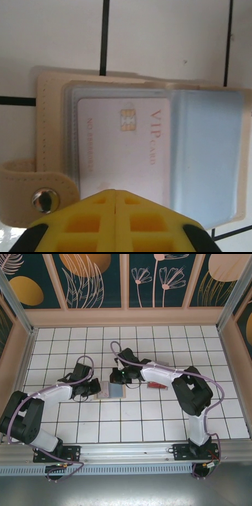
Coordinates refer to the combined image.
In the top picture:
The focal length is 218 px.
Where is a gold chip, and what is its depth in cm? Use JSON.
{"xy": [128, 120], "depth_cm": 12.0}
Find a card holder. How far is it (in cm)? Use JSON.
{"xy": [196, 152], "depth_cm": 14.3}
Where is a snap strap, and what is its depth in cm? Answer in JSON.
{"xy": [39, 194], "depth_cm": 8.7}
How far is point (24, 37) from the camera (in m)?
0.100
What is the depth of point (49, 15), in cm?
10.4
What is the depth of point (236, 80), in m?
0.167
